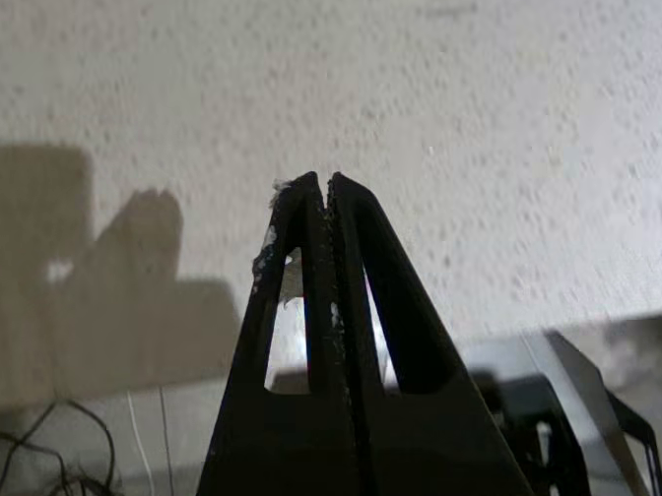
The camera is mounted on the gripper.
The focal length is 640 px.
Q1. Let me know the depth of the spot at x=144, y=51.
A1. 27.3 cm

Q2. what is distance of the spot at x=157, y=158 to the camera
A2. 27.3 cm

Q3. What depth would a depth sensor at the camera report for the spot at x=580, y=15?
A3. 31.8 cm

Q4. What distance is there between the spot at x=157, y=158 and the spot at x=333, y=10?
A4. 10.7 cm

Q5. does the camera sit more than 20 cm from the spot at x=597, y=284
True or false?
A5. true

